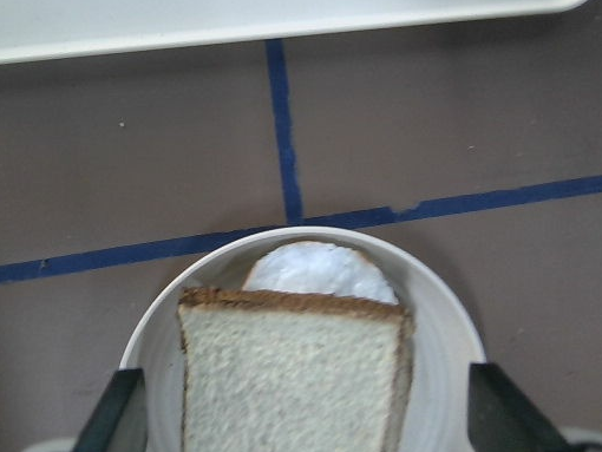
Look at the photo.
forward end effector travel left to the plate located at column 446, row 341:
13.6 centimeters
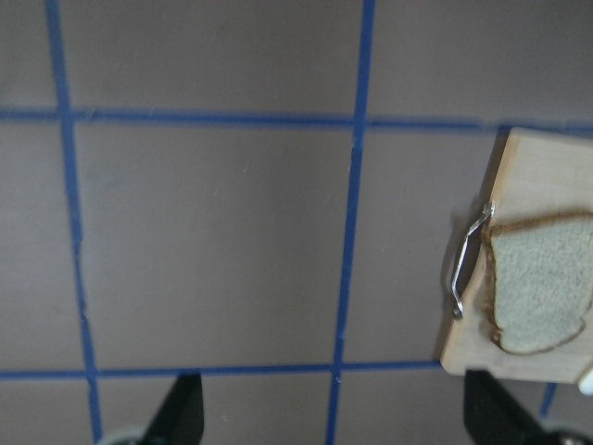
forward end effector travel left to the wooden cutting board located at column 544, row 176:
24.0 centimeters
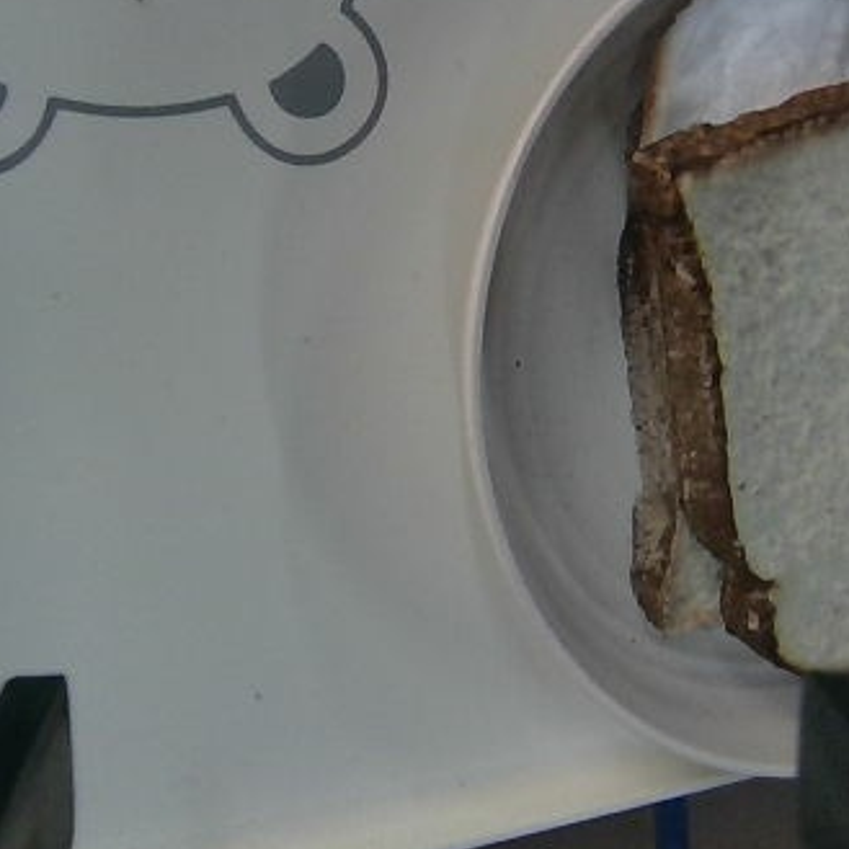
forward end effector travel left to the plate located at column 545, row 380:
10.8 centimeters
